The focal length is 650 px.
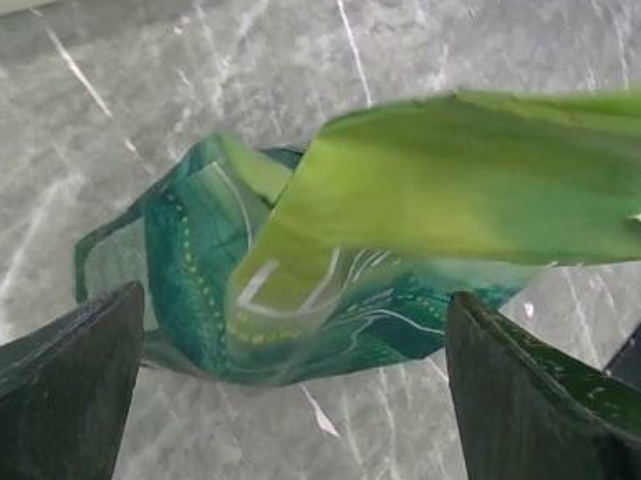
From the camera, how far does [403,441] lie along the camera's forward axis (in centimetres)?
39.9

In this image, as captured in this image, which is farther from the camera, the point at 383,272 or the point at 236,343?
the point at 383,272

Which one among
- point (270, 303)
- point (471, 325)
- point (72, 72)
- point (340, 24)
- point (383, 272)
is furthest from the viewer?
point (340, 24)

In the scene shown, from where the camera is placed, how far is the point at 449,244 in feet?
0.608

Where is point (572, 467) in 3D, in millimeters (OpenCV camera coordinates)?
(30, 27, 76)

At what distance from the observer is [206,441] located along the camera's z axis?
35.1 centimetres

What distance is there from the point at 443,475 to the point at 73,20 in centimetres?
35.5

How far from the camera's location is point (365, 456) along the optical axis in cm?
38.6

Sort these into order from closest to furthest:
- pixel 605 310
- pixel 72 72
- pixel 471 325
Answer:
pixel 471 325 < pixel 72 72 < pixel 605 310

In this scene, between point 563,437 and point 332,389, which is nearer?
point 563,437

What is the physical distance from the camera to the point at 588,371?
97 millimetres

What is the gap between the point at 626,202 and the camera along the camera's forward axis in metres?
0.192

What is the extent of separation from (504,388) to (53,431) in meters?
0.071

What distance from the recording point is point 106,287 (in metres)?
0.295

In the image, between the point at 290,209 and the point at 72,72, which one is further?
the point at 72,72

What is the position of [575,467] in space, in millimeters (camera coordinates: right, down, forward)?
(29, 26, 75)

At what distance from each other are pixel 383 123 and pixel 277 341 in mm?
110

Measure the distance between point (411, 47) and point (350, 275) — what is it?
0.322 m

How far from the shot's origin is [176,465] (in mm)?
341

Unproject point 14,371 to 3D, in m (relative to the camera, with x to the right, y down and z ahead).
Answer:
(-0.044, 0.019, 0.094)

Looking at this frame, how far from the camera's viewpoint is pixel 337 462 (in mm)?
378

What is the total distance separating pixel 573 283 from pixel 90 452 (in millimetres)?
440

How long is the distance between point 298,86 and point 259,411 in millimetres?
210
